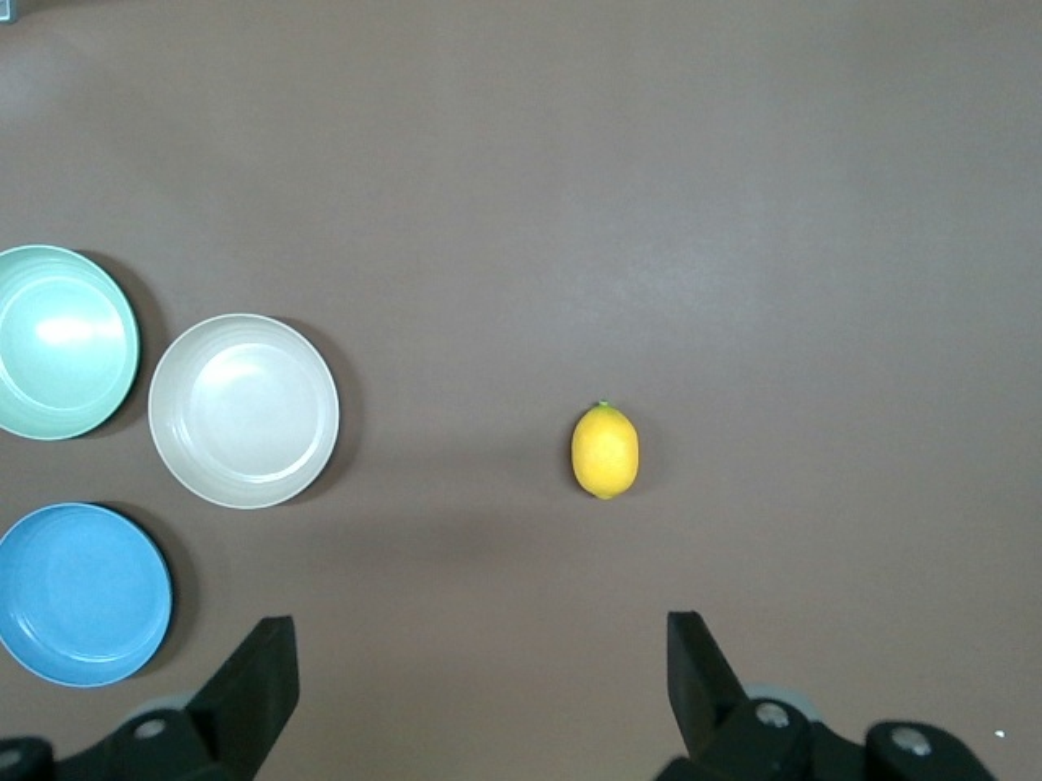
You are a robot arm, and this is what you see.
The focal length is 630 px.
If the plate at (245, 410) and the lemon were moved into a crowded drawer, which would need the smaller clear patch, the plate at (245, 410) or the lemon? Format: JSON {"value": "the lemon"}
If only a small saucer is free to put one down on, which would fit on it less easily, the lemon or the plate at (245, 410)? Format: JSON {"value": "the plate"}
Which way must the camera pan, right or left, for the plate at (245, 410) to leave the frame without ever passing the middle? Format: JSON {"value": "right"}
